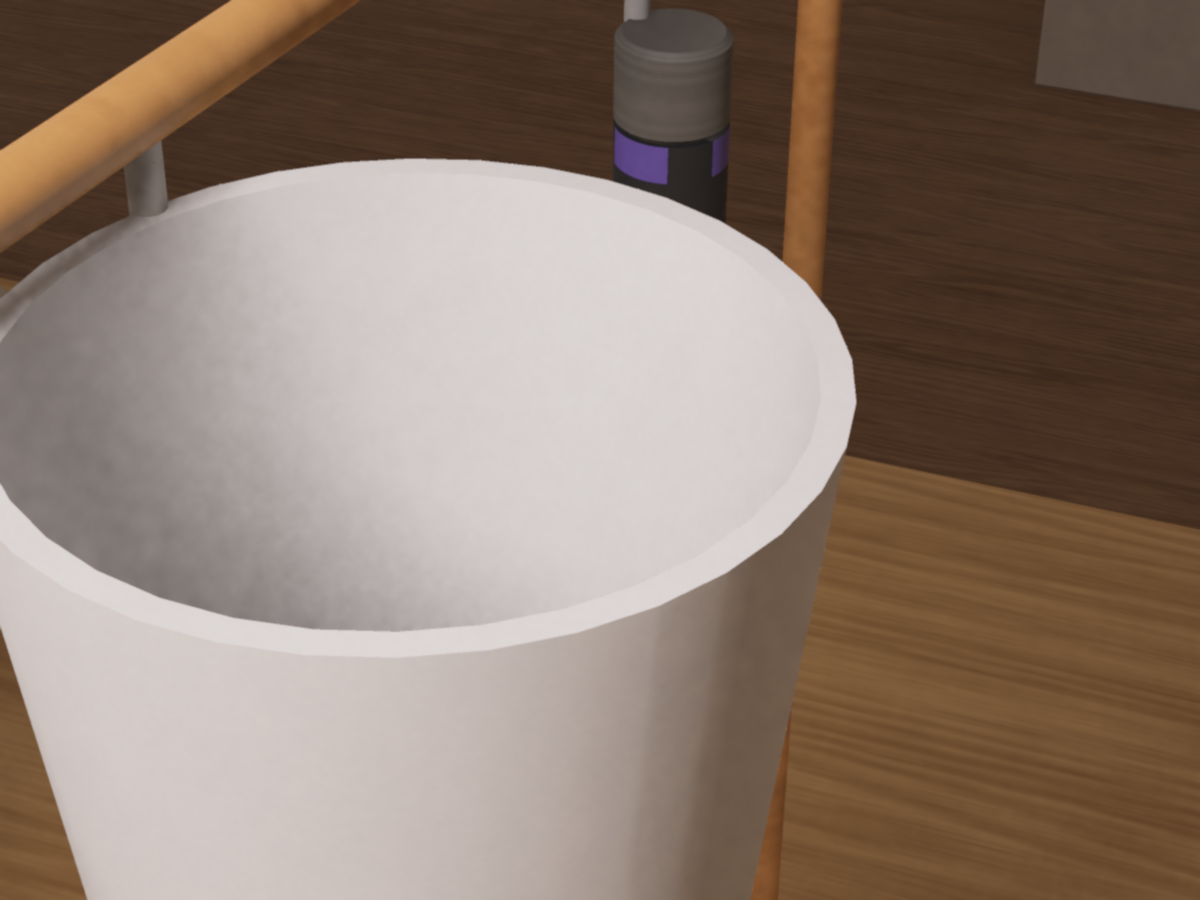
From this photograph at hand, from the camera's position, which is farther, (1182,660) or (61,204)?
(1182,660)

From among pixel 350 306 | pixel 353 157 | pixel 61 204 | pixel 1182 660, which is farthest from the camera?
pixel 353 157

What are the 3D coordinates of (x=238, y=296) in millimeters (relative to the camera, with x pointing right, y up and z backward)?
(-36, 15, -236)

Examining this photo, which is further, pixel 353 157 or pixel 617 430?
pixel 353 157

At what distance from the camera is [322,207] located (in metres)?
0.235

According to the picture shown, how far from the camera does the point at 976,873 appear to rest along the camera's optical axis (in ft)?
2.619

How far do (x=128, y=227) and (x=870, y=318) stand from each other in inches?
88.60

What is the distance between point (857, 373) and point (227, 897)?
2.189 meters

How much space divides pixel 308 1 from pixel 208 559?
0.058 meters

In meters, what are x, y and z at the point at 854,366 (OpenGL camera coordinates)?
(0.256, 0.084, -2.373)

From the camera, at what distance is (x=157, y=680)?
0.592ft

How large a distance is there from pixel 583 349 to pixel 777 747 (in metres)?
0.049

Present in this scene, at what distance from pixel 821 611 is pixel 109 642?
745 millimetres

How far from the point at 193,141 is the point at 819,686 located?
6.617 feet

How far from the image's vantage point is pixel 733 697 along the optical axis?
19.5 cm

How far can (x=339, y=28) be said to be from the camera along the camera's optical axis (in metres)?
3.024

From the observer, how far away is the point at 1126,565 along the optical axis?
94.0 cm

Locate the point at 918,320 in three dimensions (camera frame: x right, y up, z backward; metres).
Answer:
(0.330, 0.134, -2.447)

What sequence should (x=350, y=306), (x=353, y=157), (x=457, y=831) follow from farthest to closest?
(x=353, y=157)
(x=350, y=306)
(x=457, y=831)

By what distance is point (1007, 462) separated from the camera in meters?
2.237

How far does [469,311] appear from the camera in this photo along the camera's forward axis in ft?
0.795

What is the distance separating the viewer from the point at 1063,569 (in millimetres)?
938
